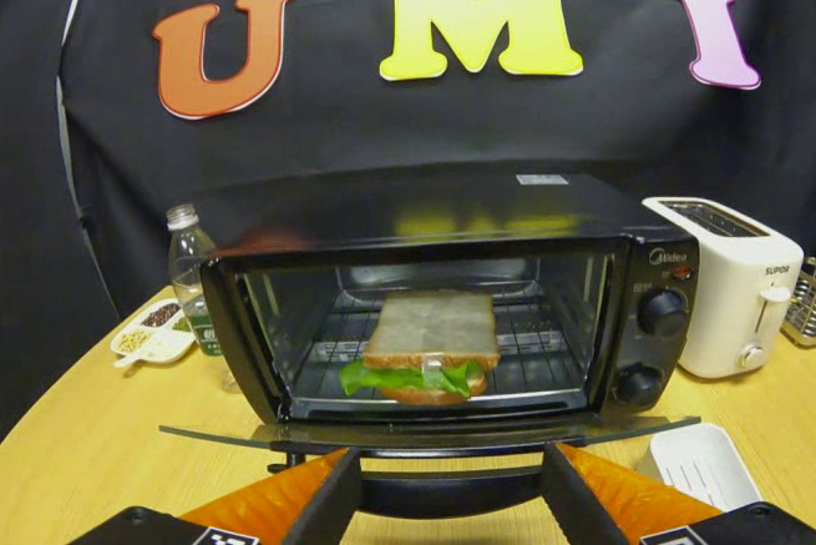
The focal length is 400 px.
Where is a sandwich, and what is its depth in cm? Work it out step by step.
Pixel: (430, 358)
Opposite edges: (365, 347), (497, 347)
Apparent size = 497 - 365 = 132 px
Real size ≈ 10.0 cm
Distance = focal length * real size / apparent size = 400 * 10.0 / 132 = 30.3 cm
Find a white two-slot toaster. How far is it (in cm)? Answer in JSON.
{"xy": [751, 258], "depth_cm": 26.9}
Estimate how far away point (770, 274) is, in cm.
26.8
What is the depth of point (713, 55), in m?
0.510
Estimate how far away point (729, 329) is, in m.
0.300
